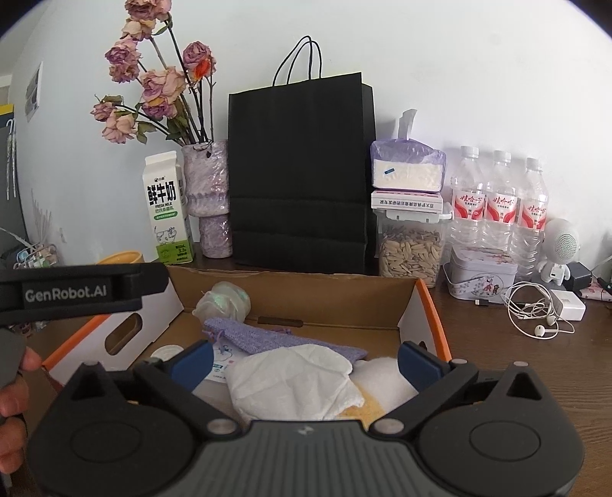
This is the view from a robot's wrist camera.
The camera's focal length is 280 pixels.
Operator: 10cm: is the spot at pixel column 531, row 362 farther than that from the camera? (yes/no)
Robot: yes
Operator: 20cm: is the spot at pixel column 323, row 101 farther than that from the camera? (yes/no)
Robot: yes
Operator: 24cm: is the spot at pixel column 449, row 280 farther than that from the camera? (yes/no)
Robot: yes
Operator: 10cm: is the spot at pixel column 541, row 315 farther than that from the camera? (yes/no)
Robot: yes
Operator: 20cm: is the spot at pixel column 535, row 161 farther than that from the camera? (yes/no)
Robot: yes
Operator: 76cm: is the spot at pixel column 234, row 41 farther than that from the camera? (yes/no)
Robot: no
